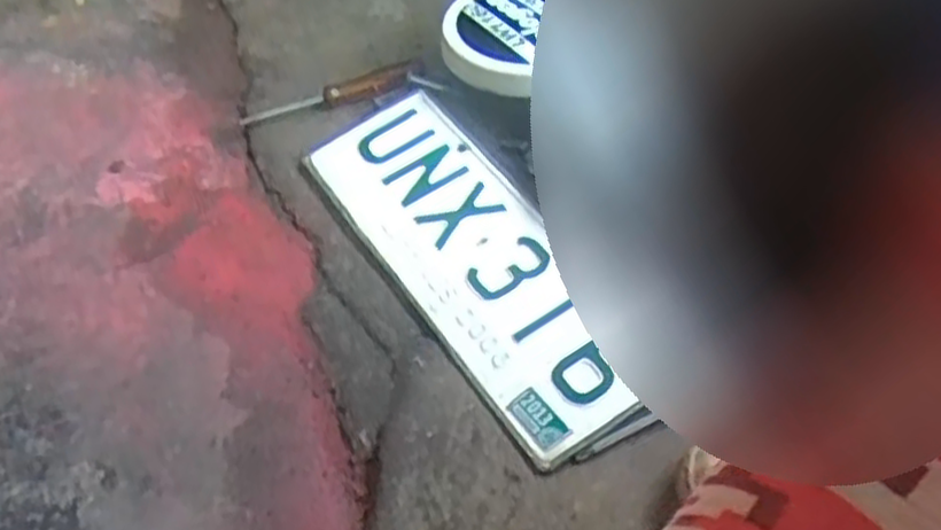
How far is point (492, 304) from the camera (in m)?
0.69
